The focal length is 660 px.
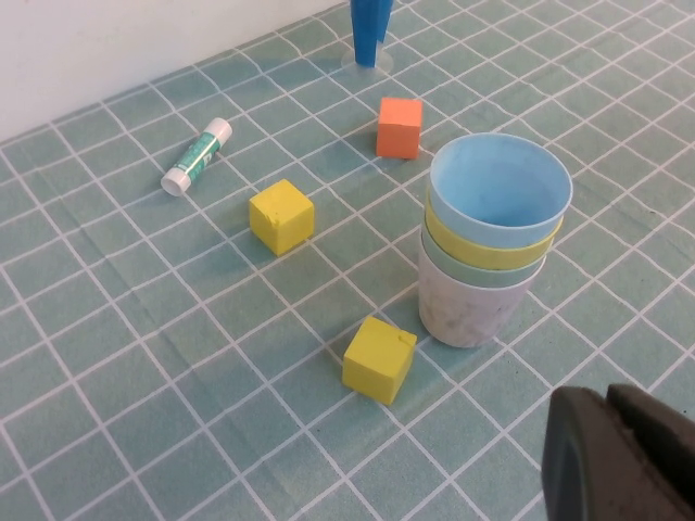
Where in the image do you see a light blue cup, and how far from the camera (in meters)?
[500, 194], 0.393 meters

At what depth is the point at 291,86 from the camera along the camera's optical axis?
2.070 feet

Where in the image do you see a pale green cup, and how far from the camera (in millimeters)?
(460, 271), 374 millimeters

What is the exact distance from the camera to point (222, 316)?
46.2 cm

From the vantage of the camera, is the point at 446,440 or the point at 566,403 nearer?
the point at 566,403

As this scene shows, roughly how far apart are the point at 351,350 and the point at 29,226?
0.278m

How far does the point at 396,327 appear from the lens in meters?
0.460

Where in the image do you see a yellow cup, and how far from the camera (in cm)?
(477,246), 35.0 cm

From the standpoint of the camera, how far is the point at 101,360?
437 mm

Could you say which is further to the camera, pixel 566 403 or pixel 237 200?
pixel 237 200

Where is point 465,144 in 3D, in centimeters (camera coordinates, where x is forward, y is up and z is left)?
(37.4, 6.9, -6.5)

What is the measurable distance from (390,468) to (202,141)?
1.014 ft

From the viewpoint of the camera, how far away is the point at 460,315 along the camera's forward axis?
1.344ft

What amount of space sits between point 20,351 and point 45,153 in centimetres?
19.7

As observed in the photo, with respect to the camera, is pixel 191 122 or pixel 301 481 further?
pixel 191 122

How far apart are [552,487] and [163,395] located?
34.9cm

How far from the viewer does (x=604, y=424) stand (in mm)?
97

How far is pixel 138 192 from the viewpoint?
53.5cm

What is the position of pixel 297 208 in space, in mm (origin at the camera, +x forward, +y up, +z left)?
(481, 42, 38)

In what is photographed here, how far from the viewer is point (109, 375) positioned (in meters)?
0.431
